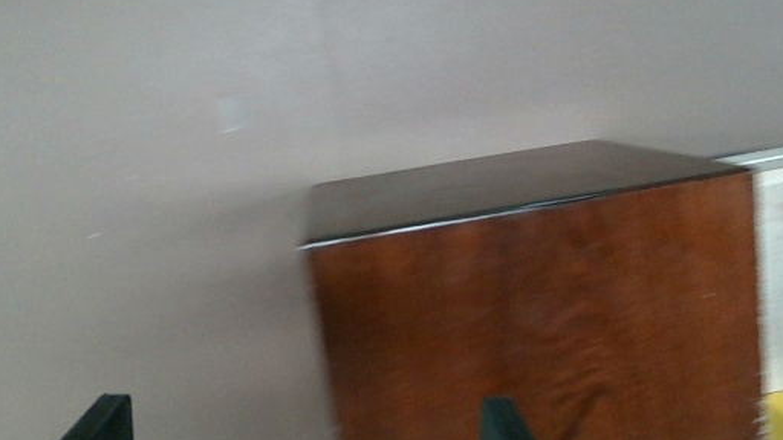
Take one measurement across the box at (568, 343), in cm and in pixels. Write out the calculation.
Physical span ≈ 24.7 cm
Endpoints: (328, 369), (758, 323)
Span in the image = √((758 - 328)² + (369 - 323)²) = 432 px
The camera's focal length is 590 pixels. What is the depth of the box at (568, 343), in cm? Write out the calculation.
Distance from the camera = focal length · physical span / span in the image = 590 · 24.7 / 432 = 33.7 cm
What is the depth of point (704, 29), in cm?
50.6
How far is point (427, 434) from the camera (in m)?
0.339
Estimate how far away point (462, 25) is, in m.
0.500
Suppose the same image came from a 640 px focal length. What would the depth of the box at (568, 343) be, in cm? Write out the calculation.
Distance from the camera = focal length · physical span / span in the image = 640 · 24.7 / 432 = 36.6 cm
